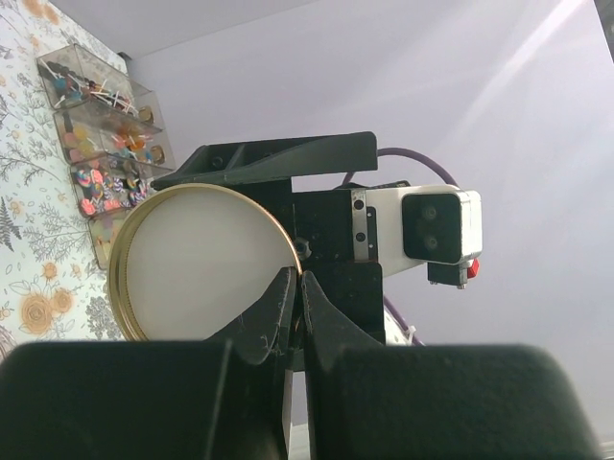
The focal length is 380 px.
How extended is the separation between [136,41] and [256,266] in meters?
0.821

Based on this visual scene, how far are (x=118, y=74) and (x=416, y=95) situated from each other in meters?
0.592

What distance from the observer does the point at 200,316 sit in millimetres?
156

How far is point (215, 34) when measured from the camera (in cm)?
82.5

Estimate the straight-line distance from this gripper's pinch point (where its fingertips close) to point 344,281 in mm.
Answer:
84

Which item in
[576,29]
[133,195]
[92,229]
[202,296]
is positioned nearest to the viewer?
[202,296]

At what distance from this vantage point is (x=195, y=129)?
2.712 feet

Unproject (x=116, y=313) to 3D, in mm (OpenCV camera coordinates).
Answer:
(-78, 34, 159)

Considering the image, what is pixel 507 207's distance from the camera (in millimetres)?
775

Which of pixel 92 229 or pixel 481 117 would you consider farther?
pixel 481 117

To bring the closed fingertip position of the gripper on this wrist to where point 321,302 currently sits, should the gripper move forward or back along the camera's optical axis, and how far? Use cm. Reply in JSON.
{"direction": "back", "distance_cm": 4.3}

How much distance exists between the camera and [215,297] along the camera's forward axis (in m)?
0.154

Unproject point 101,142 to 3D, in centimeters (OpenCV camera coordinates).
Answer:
(-31.7, -14.6, 59.6)

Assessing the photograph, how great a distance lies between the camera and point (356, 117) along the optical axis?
0.801m

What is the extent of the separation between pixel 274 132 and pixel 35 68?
1.418 ft

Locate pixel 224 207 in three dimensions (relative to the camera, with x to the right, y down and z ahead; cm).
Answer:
(-3.0, -1.0, 15.0)

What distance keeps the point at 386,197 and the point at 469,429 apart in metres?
0.215

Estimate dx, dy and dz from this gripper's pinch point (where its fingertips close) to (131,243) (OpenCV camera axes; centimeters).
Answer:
(-6.9, -1.4, 0.8)

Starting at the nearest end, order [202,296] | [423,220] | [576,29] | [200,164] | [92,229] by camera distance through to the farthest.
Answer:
[202,296]
[200,164]
[423,220]
[92,229]
[576,29]

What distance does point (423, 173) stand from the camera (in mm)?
779

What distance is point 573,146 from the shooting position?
2.507 ft

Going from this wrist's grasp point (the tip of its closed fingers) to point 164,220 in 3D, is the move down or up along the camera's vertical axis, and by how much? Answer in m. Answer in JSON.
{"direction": "up", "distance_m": 0.023}

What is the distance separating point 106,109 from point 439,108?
0.635m

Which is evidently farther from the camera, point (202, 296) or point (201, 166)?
point (201, 166)

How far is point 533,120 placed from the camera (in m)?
0.771

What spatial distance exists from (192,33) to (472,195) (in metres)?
0.790

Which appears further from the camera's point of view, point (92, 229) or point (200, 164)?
point (92, 229)
